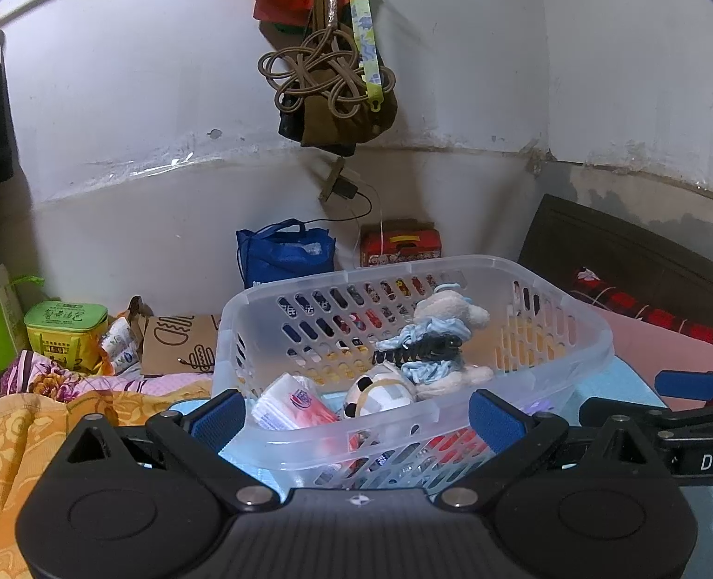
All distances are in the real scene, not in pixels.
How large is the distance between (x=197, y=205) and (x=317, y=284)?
735 millimetres

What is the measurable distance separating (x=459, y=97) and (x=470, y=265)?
3.067 feet

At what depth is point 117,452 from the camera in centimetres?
6.3

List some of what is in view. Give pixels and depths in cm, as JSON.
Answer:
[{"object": "plush toy", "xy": [449, 328], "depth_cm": 26.8}]

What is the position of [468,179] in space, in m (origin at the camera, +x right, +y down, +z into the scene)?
(0.390, -0.391, 1.137)

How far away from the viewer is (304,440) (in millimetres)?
153

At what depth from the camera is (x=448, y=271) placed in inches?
13.76

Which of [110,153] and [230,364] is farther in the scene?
[110,153]

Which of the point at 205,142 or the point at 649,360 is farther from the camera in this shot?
the point at 205,142

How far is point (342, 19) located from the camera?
0.618 m

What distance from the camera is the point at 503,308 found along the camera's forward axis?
34.9 centimetres

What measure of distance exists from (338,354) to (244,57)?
2.882ft

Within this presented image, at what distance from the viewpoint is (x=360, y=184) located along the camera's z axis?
1.002 m

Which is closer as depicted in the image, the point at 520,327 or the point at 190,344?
the point at 520,327

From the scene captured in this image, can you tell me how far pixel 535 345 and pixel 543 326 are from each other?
0.073 feet

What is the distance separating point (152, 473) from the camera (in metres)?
0.058

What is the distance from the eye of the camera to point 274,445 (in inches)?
5.90

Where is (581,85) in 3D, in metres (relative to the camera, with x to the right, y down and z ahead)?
(0.832, -0.783, 0.928)
